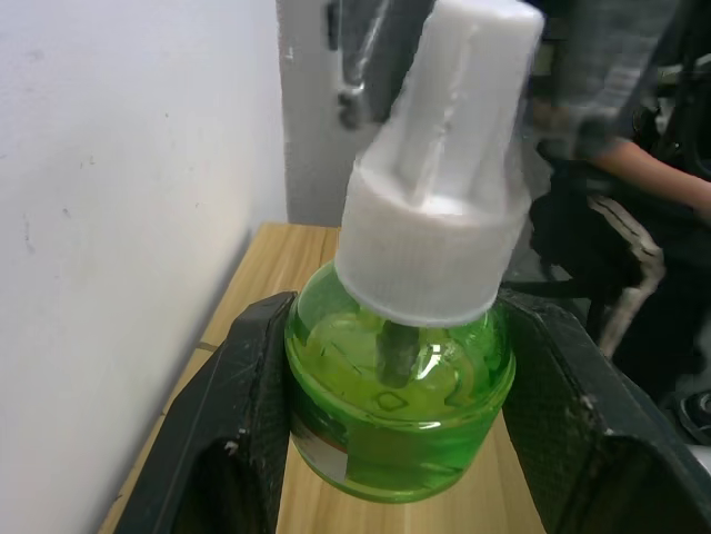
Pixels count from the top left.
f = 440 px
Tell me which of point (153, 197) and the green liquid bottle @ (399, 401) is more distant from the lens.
point (153, 197)

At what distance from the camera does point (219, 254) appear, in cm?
about 44.9 cm

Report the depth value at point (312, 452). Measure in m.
about 0.076 m

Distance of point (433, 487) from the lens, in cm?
about 7.7 cm

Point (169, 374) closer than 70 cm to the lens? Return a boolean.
true

